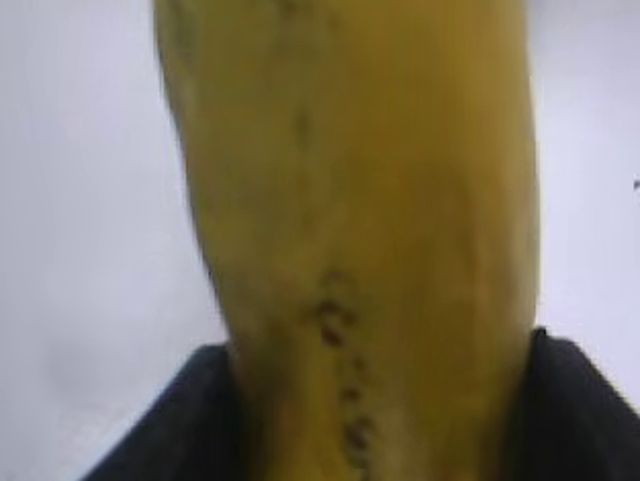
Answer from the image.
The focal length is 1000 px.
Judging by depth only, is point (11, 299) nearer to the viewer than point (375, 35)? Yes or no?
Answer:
No.
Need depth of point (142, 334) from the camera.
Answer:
~23.1 centimetres.
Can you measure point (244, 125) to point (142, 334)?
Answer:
~14.8 centimetres.
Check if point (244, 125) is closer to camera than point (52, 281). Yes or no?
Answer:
Yes.
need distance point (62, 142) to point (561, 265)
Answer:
~10.6 centimetres.
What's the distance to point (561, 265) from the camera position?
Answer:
~20.6 centimetres.
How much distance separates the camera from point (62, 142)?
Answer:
~21.0 centimetres.
